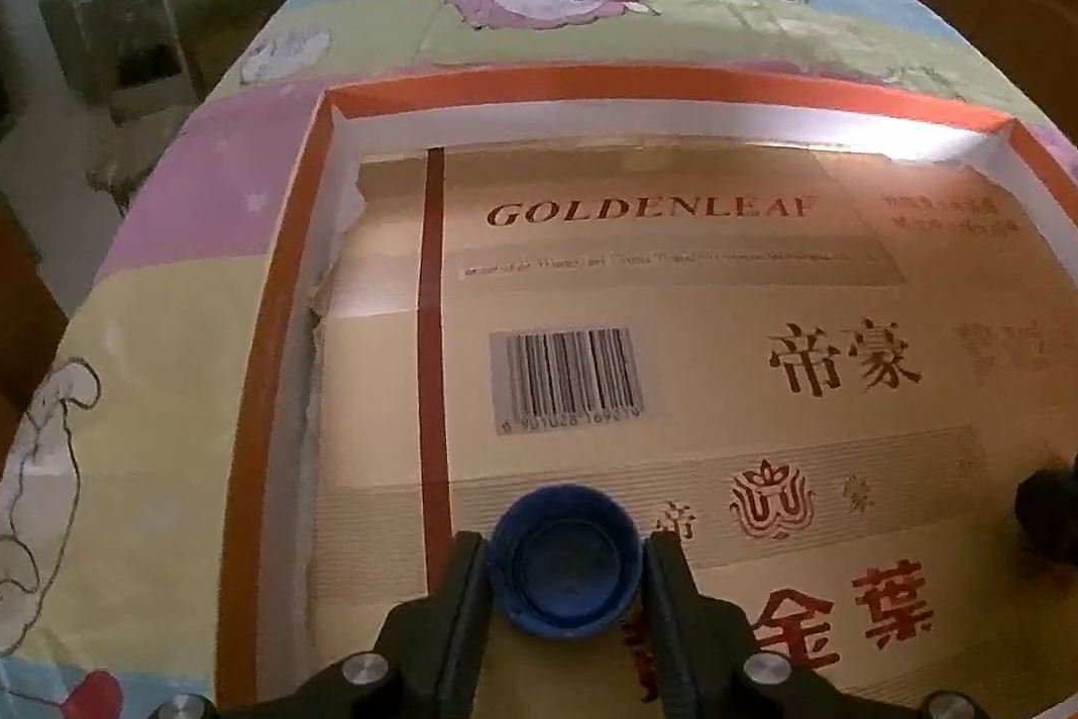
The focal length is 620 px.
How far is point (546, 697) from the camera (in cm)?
11.4
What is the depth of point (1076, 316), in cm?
18.3
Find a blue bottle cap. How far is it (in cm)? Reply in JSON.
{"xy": [564, 560], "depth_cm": 11.5}
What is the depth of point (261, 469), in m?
0.118
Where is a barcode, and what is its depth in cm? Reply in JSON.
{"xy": [564, 380], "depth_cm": 15.0}
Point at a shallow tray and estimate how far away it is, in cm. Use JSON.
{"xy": [658, 84], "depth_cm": 20.2}
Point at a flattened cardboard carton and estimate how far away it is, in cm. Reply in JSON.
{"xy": [677, 312], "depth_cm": 16.5}
